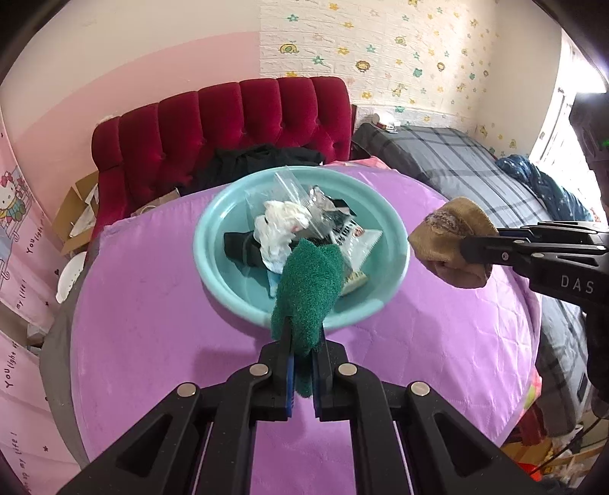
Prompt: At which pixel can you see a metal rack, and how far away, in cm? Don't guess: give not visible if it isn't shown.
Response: not visible

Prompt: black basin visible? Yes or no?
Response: no

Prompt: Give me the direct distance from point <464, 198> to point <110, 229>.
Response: 55.7 centimeters

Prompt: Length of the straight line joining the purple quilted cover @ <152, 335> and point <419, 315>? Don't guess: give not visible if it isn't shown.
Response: 38.9 centimeters

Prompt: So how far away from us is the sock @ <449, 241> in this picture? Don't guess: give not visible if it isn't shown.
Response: 14.0 centimeters

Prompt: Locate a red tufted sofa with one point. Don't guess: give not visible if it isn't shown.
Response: <236, 122>

